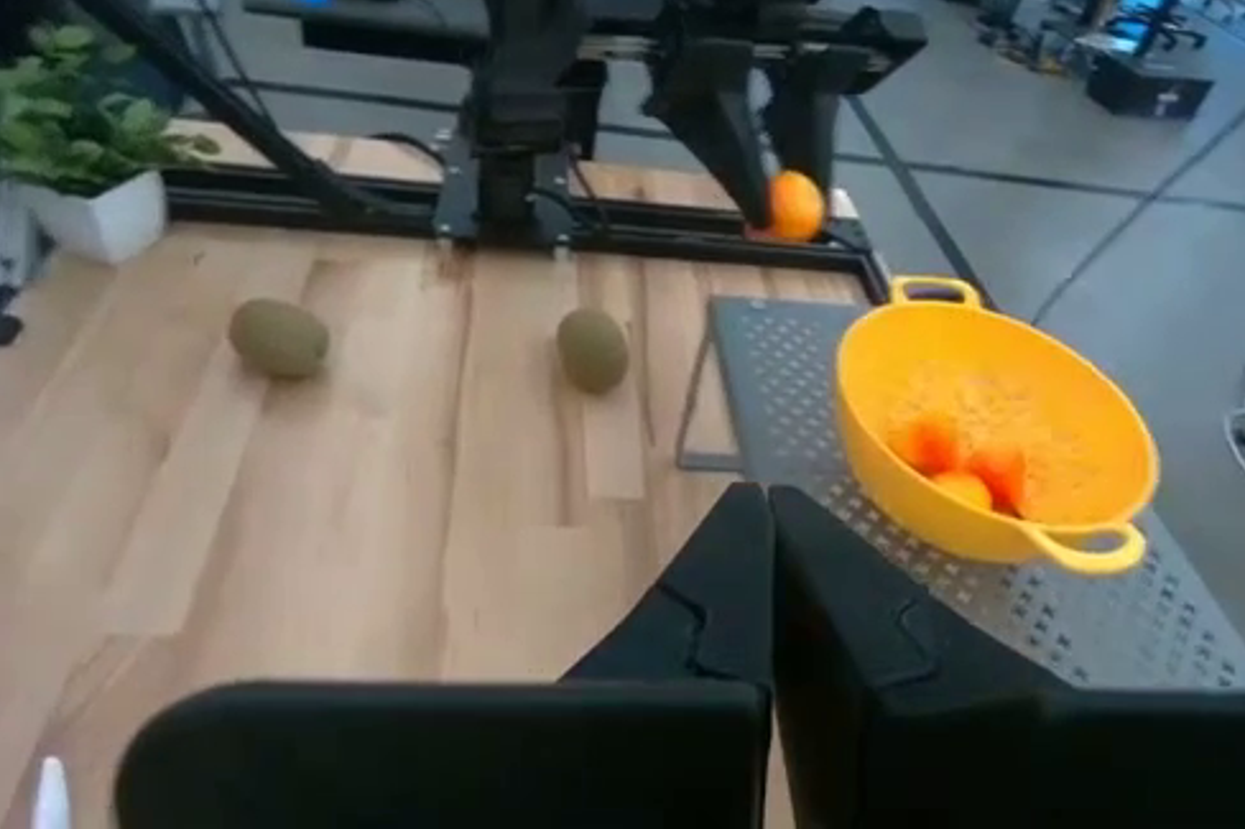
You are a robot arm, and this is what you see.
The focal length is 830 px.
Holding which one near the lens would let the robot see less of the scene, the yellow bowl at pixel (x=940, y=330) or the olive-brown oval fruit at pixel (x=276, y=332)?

The yellow bowl.

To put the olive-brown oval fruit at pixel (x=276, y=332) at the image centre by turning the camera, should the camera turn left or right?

Left.

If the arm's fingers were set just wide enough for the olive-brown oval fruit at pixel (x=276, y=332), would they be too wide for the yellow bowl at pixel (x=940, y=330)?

No.

